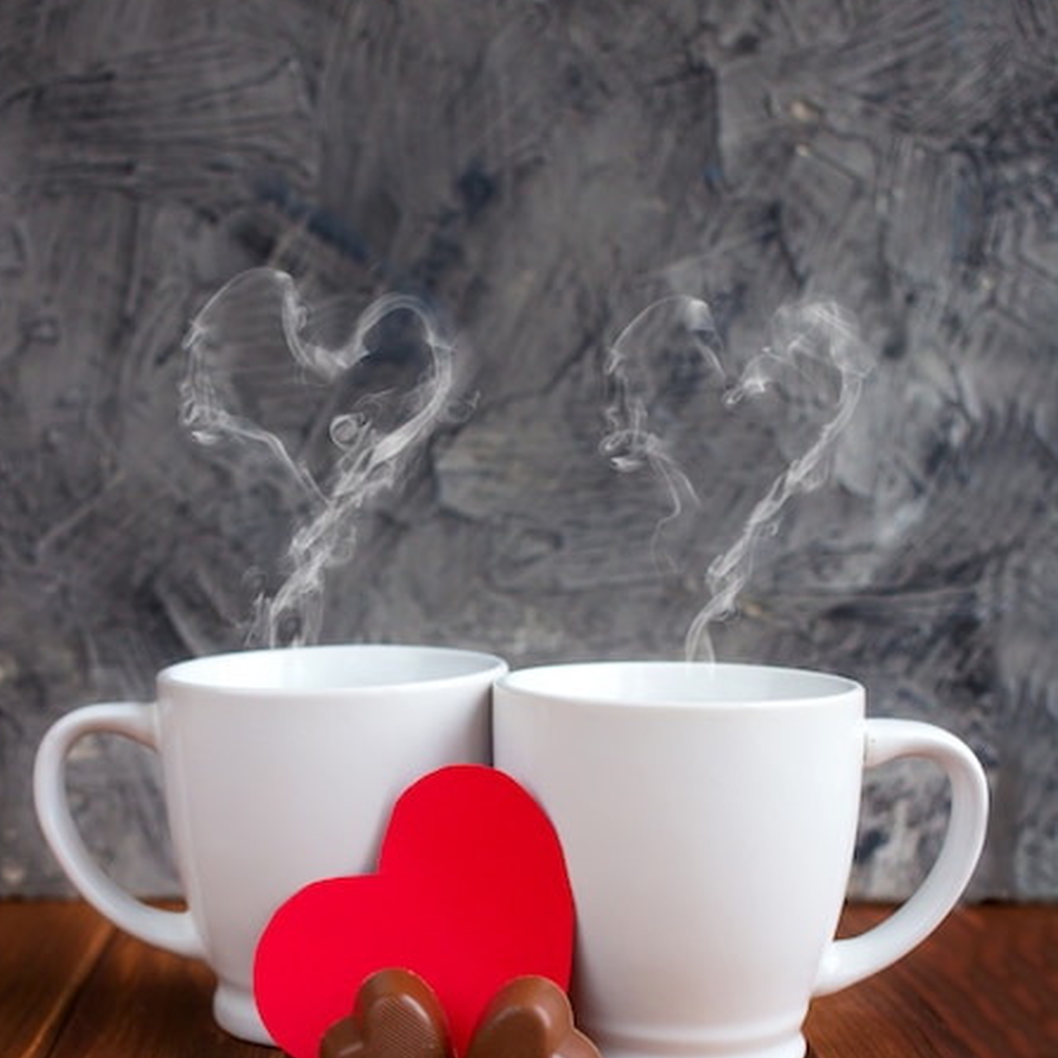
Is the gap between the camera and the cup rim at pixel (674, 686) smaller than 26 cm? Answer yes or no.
no
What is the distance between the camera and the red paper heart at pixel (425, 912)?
56.9 cm
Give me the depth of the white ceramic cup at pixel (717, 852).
54.9 cm
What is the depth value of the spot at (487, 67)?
69.6 cm
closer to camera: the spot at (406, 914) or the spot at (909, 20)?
the spot at (406, 914)
